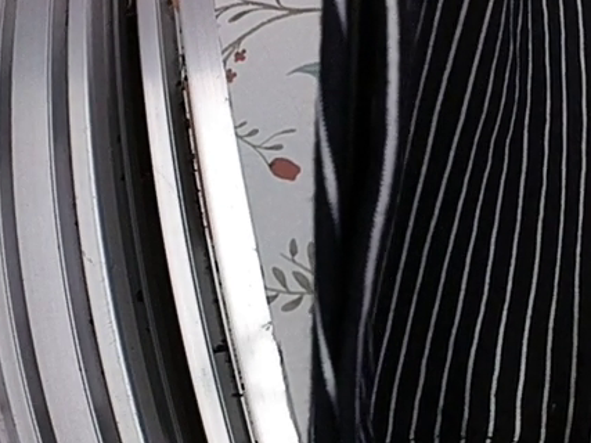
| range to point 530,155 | 10.7 centimeters |
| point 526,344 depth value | 10.3 centimeters |
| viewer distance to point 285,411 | 12.4 centimeters |
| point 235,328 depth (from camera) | 13.2 centimeters |
